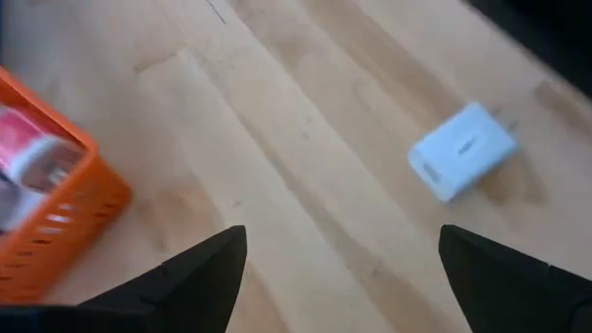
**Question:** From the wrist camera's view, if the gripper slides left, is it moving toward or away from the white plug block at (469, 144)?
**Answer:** away from

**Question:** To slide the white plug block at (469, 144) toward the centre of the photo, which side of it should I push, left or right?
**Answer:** right

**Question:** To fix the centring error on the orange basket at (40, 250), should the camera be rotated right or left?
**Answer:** left

